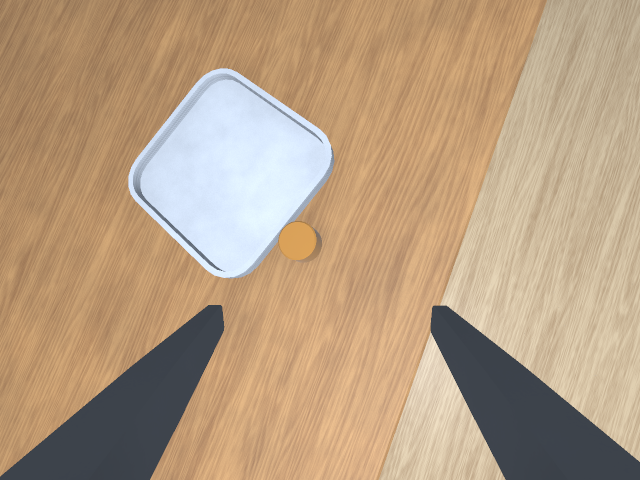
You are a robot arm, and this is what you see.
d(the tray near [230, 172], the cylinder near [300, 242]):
10.2 centimeters
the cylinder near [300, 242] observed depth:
24.7 centimeters
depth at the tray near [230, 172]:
29.2 centimeters
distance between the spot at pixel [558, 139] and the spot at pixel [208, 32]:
123.6 centimeters
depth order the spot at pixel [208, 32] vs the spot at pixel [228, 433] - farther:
the spot at pixel [208, 32]
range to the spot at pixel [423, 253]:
24.7 centimeters
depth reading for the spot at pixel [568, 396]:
99.4 centimeters
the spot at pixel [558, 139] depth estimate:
111.6 centimeters
